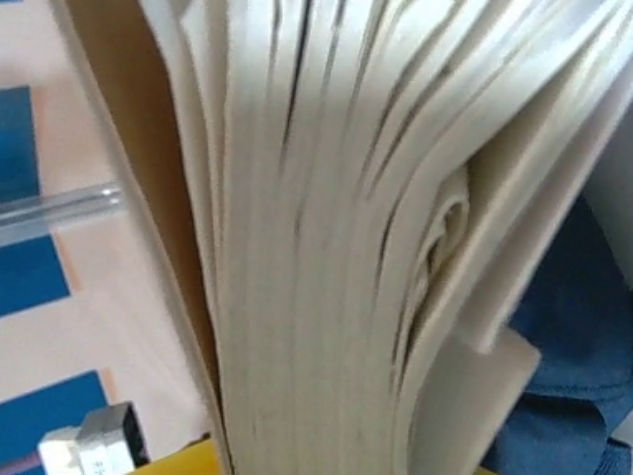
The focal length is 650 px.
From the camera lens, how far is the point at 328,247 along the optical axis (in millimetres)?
53

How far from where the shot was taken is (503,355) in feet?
0.20

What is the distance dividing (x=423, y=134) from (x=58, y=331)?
35.00 inches

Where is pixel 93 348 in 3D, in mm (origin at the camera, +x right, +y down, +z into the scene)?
(-298, 148, 862)

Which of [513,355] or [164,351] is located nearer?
[513,355]

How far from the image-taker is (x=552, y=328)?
236 millimetres

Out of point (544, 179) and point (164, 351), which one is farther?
point (164, 351)

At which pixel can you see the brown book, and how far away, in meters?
(342, 252), 0.053 meters

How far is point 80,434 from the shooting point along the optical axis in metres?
0.30

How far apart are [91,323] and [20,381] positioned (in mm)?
113

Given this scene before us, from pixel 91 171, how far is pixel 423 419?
0.89 meters

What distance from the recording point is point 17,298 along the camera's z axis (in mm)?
856

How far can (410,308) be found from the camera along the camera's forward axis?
2.16 inches

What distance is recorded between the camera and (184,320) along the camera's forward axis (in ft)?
0.18

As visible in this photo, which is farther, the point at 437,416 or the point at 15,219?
the point at 15,219

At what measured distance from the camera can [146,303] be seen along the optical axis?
909 mm

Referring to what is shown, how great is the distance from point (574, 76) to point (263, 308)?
0.101 ft

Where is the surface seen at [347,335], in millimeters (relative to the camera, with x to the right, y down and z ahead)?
(3, 8, 55)
